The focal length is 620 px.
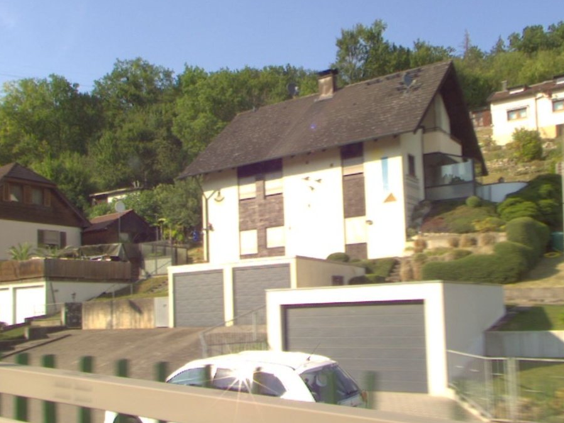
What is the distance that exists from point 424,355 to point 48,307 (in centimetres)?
2227

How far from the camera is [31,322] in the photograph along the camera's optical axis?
2971 centimetres

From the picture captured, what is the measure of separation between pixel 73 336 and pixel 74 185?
41946 millimetres

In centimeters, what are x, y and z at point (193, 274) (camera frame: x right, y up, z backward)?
(-353, -244, -2441)

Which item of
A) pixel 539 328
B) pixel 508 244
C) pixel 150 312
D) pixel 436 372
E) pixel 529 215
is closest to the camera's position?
pixel 436 372

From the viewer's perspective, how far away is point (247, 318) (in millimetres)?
22807

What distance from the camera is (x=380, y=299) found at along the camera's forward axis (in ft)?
50.4

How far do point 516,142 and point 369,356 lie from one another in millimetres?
35614

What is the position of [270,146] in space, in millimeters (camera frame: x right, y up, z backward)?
(-658, 3330, -33705)

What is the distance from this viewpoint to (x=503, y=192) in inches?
1281

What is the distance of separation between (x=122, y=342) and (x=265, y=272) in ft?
19.4

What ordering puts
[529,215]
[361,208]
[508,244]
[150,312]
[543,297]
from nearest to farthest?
[543,297] → [508,244] → [150,312] → [529,215] → [361,208]

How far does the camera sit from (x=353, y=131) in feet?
101

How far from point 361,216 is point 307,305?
13.9m

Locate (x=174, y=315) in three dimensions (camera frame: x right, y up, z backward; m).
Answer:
(-4.37, -4.05, -24.70)

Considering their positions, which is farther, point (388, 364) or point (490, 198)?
point (490, 198)

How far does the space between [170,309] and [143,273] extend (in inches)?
467

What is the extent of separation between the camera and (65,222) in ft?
145

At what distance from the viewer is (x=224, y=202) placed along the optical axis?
34788 mm

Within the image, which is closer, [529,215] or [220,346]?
[220,346]

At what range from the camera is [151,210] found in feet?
163

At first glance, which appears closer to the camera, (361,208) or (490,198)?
(361,208)

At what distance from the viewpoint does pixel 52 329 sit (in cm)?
2752
